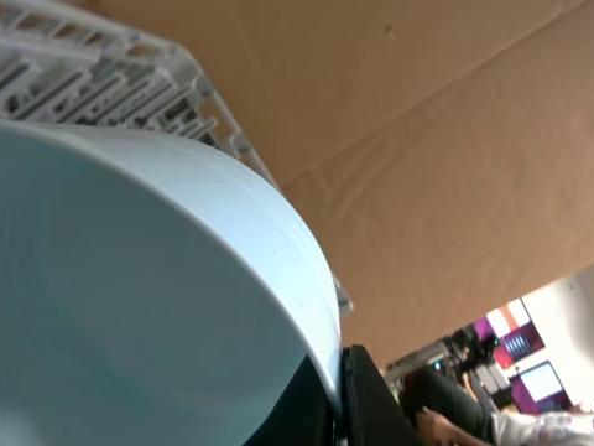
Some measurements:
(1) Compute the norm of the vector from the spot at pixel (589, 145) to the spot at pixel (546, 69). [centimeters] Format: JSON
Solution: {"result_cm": 14.5}
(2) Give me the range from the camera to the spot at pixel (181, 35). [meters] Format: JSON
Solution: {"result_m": 0.644}
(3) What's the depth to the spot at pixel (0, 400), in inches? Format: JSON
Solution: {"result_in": 4.9}
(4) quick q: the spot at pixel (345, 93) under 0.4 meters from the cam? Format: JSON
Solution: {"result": false}
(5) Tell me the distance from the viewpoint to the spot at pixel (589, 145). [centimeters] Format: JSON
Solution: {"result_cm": 60.6}
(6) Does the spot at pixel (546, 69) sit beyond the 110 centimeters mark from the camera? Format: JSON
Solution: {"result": false}
